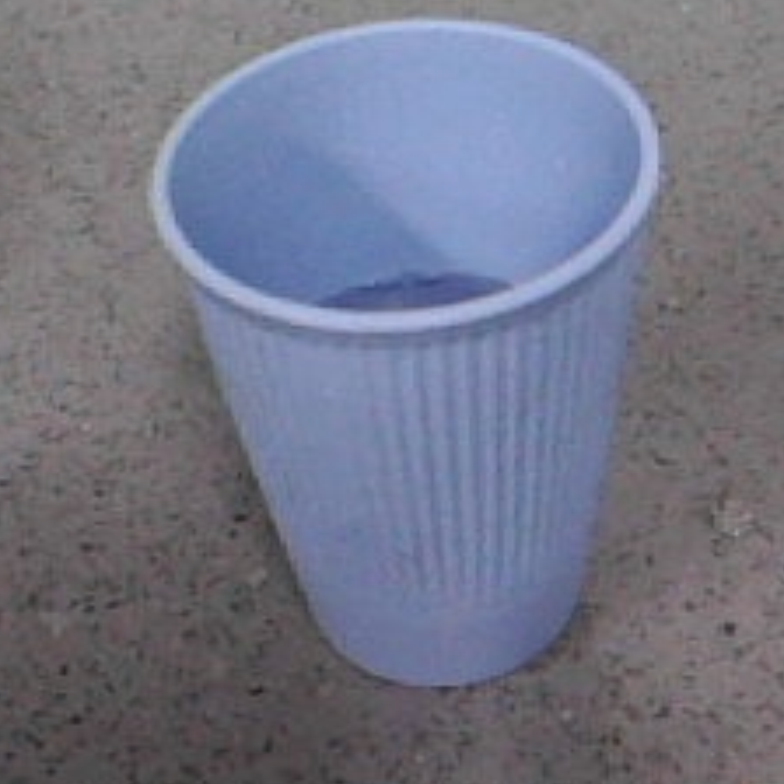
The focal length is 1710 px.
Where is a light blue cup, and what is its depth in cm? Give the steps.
Position in the image: (404, 204)
Endpoints: (324, 629), (433, 23)
Size in the image = √((433 − 324)² + (629 − 23)²) = 616 px
True size ≈ 11.5 cm
Depth = focal length × true size / size in the image = 1710 × 11.5 / 616 = 31.9 cm
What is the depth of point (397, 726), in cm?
32.6
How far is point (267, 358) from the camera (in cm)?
26.1
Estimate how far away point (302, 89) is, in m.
0.30
